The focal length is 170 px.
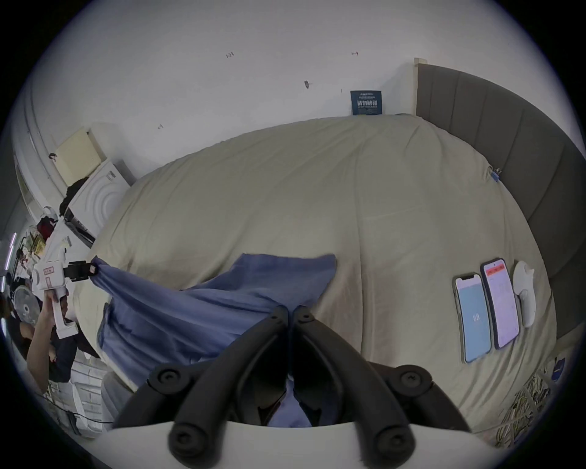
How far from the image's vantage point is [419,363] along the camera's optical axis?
0.151m

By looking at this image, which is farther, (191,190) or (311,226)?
(191,190)

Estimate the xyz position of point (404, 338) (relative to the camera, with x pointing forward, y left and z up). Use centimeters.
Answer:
(18.0, -15.4, -14.5)

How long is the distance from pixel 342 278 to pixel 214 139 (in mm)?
1116

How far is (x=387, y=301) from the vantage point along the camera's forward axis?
218 millimetres

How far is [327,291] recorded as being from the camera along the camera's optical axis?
250mm

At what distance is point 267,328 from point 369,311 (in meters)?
0.197

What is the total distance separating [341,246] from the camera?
28.7cm

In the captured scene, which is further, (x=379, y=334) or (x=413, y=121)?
(x=413, y=121)

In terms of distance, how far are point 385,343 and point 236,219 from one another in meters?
0.370

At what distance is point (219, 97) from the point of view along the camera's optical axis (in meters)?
0.720

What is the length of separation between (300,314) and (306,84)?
3.316ft

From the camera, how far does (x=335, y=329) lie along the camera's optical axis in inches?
8.46

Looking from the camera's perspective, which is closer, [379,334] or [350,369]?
[350,369]

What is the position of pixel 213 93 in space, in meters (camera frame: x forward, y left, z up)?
(0.693, 0.450, 0.794)

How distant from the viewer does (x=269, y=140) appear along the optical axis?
646mm

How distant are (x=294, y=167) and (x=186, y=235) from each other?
1.128 feet

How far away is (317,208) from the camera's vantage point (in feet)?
1.141

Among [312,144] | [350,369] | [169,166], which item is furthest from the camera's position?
[169,166]

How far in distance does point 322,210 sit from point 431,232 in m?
0.220

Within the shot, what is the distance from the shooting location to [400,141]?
0.445m

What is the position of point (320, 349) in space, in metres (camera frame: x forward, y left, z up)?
(0.063, -0.011, -0.049)

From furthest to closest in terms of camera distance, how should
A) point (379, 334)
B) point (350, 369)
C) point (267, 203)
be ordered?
1. point (267, 203)
2. point (379, 334)
3. point (350, 369)
